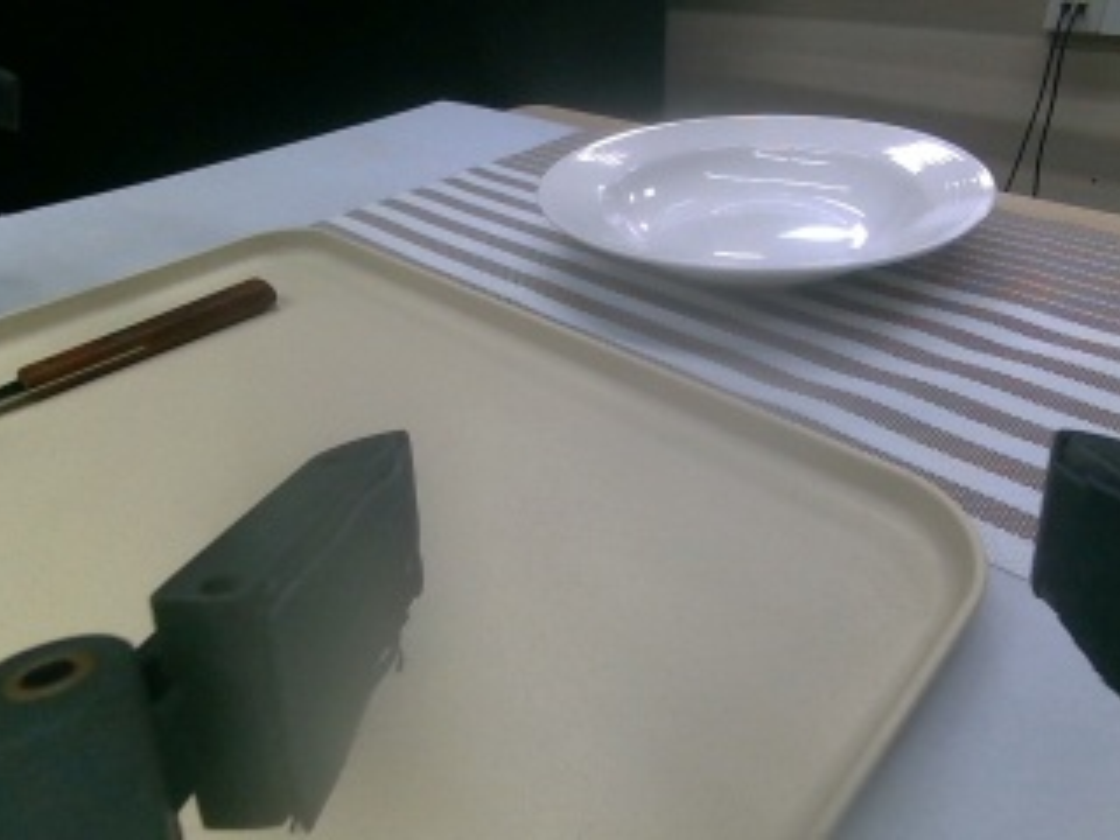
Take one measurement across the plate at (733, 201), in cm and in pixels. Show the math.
Physical span ~ 19.8 cm
Edges: (540, 201), (992, 201)
Apparent span = 992 - 540 = 452 px
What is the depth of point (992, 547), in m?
0.209
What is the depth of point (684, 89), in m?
1.703
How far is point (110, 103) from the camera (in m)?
0.716
